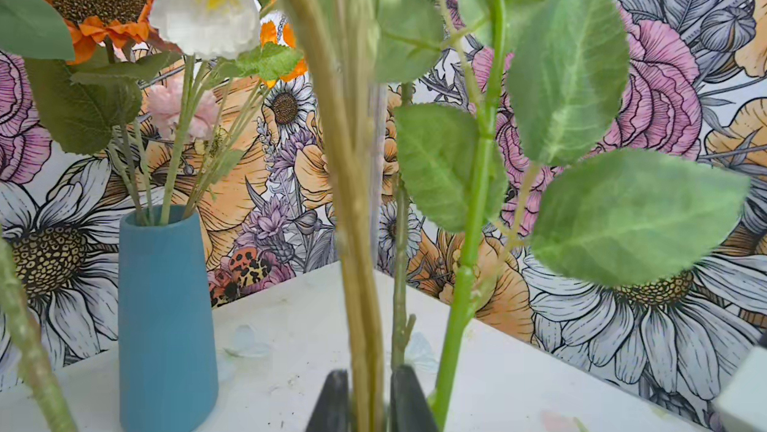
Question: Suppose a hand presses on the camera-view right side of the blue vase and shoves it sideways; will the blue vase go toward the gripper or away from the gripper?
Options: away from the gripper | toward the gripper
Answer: away from the gripper

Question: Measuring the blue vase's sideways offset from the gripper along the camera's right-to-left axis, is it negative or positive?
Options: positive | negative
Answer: positive

